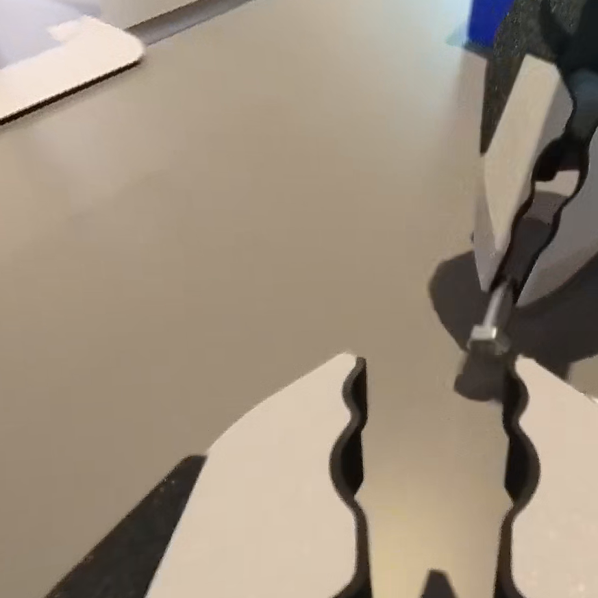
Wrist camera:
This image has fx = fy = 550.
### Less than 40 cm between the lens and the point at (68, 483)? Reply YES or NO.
YES

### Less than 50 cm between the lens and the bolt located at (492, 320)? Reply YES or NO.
YES

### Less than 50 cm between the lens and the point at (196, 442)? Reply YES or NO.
YES

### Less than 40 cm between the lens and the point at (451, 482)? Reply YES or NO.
YES

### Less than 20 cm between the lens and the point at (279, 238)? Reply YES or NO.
NO

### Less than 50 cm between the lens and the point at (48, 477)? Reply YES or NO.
YES

